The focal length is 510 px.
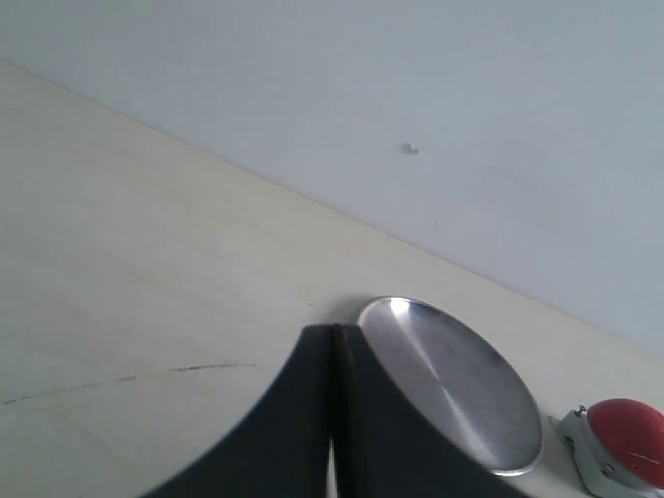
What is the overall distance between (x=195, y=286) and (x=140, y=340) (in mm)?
82

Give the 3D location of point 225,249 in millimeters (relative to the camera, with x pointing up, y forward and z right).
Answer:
(-24, 502, -103)

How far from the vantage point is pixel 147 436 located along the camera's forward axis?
307 millimetres

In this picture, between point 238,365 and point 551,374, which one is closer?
point 238,365

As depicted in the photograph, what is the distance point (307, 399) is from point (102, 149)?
0.536m

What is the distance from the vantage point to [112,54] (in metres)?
0.603

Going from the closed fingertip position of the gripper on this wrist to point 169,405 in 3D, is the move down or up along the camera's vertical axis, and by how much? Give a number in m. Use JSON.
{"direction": "down", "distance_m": 0.083}

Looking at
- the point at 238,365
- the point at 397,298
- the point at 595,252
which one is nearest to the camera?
the point at 238,365

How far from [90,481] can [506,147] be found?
548 mm

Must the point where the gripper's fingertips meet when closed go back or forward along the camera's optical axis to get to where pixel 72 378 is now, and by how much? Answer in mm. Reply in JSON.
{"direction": "forward", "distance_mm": 196}

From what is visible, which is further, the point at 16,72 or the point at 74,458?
the point at 16,72

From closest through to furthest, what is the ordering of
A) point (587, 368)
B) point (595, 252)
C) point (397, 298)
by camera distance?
point (397, 298)
point (587, 368)
point (595, 252)

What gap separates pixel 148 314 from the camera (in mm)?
386

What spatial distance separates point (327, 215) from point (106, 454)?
42.4 cm

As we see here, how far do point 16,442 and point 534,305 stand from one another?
25.65 inches

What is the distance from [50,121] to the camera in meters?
0.549

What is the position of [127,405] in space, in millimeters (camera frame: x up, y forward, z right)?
(-111, 317, -125)

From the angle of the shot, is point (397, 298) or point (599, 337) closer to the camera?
point (397, 298)

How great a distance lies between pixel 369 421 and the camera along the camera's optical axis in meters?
0.077

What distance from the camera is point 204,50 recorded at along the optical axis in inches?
23.36

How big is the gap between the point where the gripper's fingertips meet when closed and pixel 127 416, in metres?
0.243

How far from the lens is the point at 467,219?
686 mm

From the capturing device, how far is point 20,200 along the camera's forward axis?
42.6 cm

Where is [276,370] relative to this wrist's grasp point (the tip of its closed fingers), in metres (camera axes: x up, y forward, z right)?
(-0.081, 0.278, -0.044)

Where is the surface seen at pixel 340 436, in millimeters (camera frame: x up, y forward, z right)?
(-38, 93, 2)

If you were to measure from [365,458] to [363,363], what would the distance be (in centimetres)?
2.9

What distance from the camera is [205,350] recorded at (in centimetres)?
38.2
